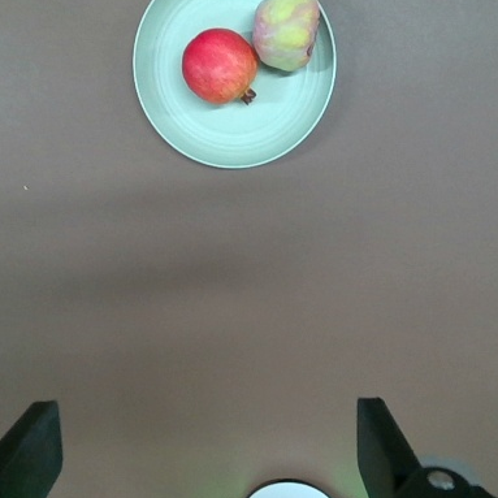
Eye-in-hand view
Is the gripper going to be short of the round red pomegranate at [217, 60] even after moving 720 mm in the direction it points?
[A] Yes
[B] No
Answer:
[B] No
As the gripper's camera sees it, which way, up or down, to aim at the round red pomegranate at [217, 60]?
[A] up
[B] down
Answer:
[A] up
